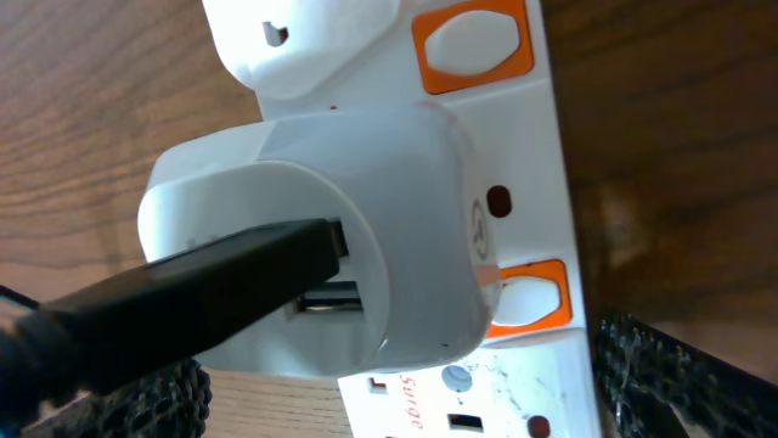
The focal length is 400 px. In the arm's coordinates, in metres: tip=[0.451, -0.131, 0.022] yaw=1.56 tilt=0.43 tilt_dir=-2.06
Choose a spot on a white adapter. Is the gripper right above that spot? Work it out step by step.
White adapter: pixel (371, 169)
Spot straight below the gripper: (422, 308)
Gap right in the picture: about 0.009 m (measured in the arm's xy plane; from this camera angle, the point appears left of the landing spot)
Gap up in the picture: about 0.050 m
Picture right, in the arm's axes = (cos(yaw), sin(yaw)) = (cos(1.56), sin(1.56)) = (0.011, 1.000)
Picture up, in the arm's axes = (-sin(yaw), cos(yaw)) = (-1.000, 0.011)
Move = gap right * picture right + gap up * picture up = 0.009 * (0.011, 1.000) + 0.050 * (-1.000, 0.011) = (-0.050, 0.010) m
New position = tip + move = (0.451, -0.131) + (-0.050, 0.010) = (0.401, -0.121) m
Length of the move = sqrt((-0.050)^2 + 0.010^2) = 0.051 m
Lined up (within 0.02 m)? 0.051 >= 0.02, so no
